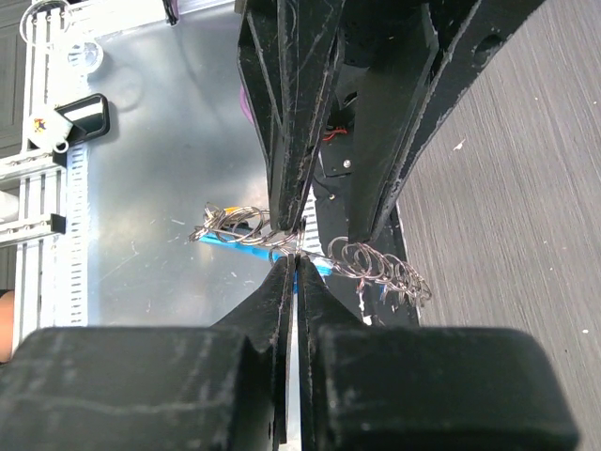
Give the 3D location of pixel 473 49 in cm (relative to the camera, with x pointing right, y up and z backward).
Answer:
(5.1, 5.2, -10.7)

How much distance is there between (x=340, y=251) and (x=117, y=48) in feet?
1.753

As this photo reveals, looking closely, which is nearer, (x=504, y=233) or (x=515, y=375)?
(x=515, y=375)

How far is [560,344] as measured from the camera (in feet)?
1.440

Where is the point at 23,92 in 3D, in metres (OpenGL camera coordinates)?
(-1.297, 0.616, -1.692)

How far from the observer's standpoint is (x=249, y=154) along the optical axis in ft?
1.831

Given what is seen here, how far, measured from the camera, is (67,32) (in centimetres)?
66.9

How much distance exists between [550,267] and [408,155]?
0.439 m

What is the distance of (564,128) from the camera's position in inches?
19.42

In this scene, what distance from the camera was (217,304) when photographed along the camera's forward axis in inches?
20.29

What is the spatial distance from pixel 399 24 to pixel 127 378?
0.138 meters

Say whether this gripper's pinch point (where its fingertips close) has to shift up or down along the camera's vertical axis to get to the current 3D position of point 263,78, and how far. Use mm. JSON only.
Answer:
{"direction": "up", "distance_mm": 76}

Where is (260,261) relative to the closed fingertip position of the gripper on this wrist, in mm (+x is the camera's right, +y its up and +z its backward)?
(-55, -33, -370)

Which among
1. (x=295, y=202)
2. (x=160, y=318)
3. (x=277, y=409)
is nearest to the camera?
(x=277, y=409)

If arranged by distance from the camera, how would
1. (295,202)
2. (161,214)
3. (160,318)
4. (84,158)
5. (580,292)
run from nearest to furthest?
(295,202), (580,292), (160,318), (161,214), (84,158)

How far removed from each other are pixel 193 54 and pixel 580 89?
0.587m

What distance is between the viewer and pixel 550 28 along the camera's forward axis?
0.527 m

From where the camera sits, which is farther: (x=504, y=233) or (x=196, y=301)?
(x=196, y=301)

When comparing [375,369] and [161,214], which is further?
[161,214]

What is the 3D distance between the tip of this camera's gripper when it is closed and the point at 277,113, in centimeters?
6.1

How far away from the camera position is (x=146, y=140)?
59.4 cm

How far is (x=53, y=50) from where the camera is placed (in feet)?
2.190

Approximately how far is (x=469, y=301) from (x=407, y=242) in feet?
0.348

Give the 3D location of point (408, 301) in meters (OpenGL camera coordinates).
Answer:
(0.138, -0.098, -0.473)

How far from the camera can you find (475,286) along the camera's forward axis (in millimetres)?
469

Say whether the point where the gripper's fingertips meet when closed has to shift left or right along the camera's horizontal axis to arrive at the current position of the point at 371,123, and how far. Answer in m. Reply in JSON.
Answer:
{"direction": "right", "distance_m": 0.030}

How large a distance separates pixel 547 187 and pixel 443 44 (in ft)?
1.532
